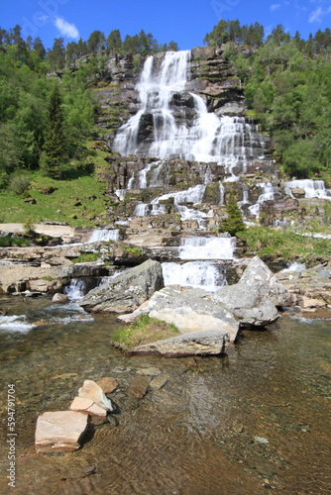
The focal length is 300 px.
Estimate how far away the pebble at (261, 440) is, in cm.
432.2
